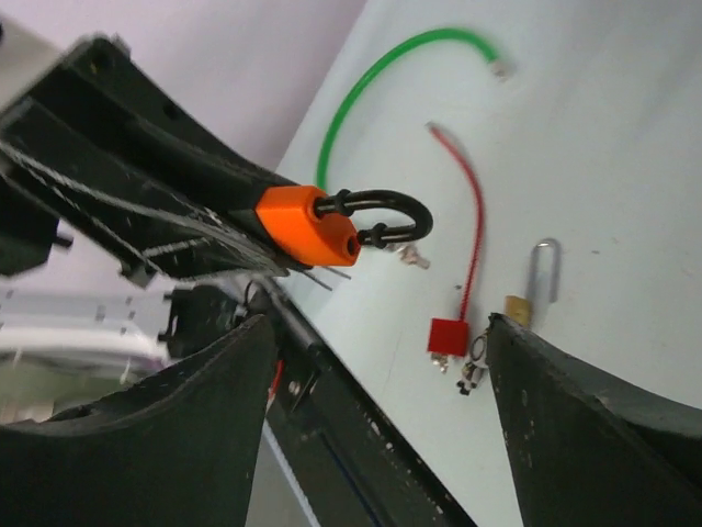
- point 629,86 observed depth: 37.0 cm
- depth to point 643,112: 35.5 cm
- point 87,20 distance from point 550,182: 62.3 cm
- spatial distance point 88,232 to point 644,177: 36.5 cm
